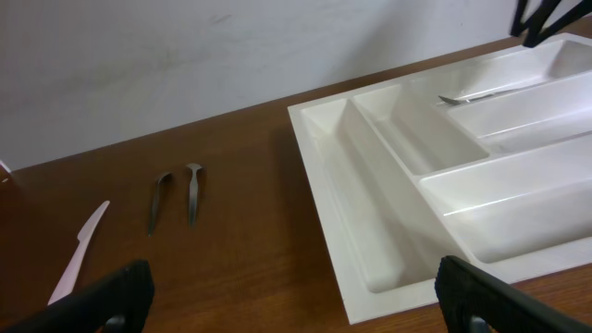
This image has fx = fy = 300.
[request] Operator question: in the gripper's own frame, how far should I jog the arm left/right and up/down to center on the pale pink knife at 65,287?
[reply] 0.258 m left and 0.193 m down.
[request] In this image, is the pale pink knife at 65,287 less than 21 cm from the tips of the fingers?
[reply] No.
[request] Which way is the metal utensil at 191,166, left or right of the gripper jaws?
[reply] Left.
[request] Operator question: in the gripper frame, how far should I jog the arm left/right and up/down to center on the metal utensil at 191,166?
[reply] 0.167 m left and 0.135 m down.
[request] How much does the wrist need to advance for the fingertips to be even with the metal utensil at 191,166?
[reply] 0.356 m.
